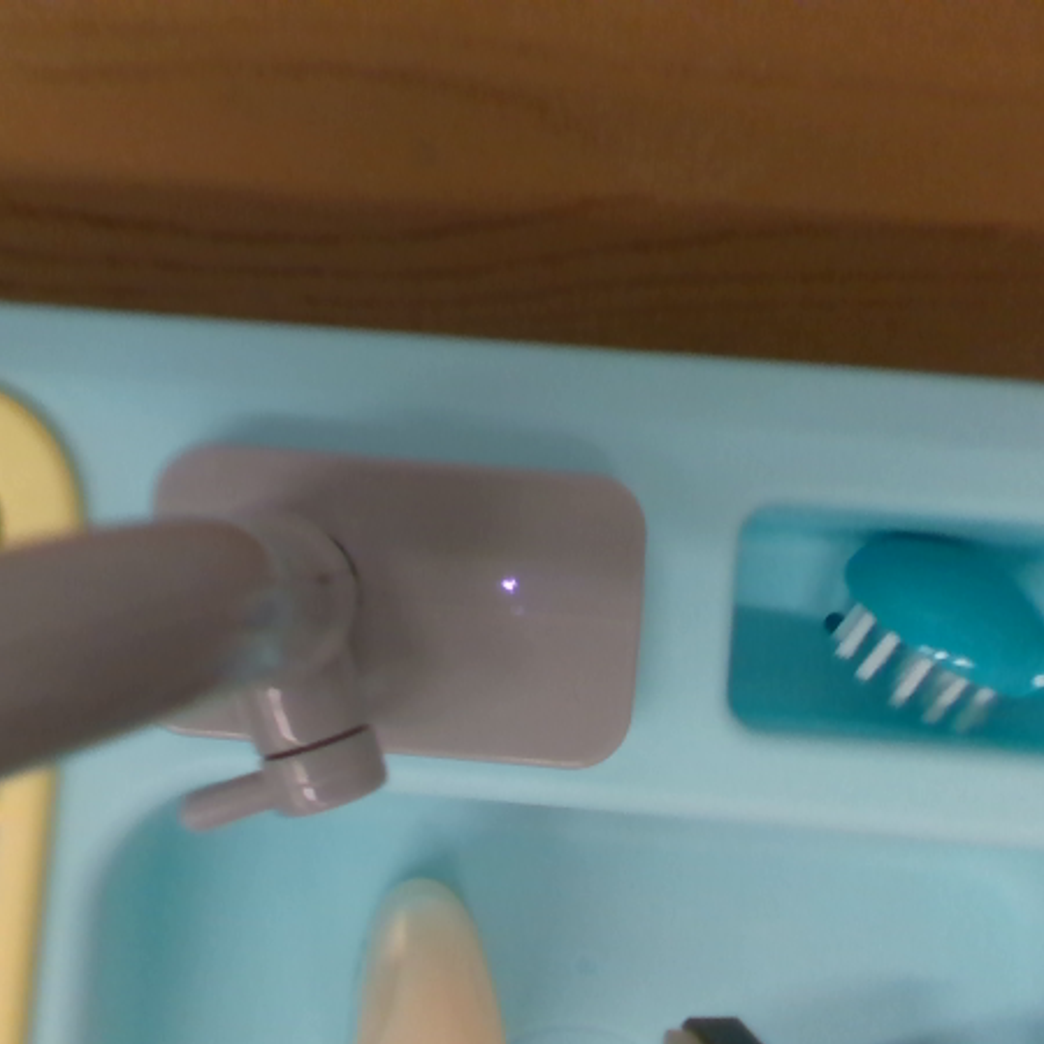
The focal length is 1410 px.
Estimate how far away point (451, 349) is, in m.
0.253
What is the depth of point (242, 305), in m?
0.353
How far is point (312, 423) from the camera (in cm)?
25.1
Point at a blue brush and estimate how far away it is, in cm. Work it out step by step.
Pixel: (943, 615)
Opposite edges: (928, 721), (963, 541)
Span in pixels = √((963 - 928)² + (721 - 541)²) = 183 px
Actual span ≈ 3.5 cm
Depth = focal length · actual span / span in pixels = 1410 · 3.5 / 183 = 27.0 cm
